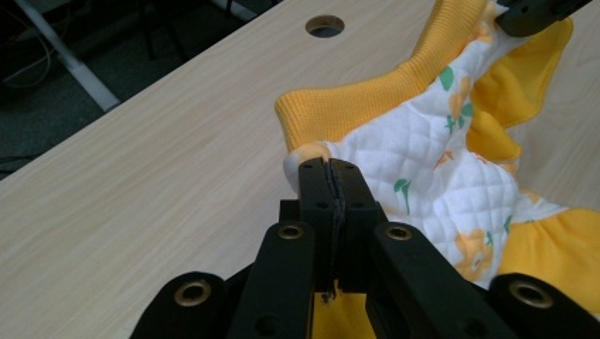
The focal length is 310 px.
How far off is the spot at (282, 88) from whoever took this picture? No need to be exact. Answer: Maybe 0.33 m.
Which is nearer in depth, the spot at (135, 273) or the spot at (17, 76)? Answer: That's the spot at (135, 273).
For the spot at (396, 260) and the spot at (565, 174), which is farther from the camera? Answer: The spot at (565, 174) is the farther one.
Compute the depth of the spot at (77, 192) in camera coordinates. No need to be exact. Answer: Around 0.27 m.
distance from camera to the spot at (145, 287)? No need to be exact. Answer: It's roughly 0.23 m from the lens.
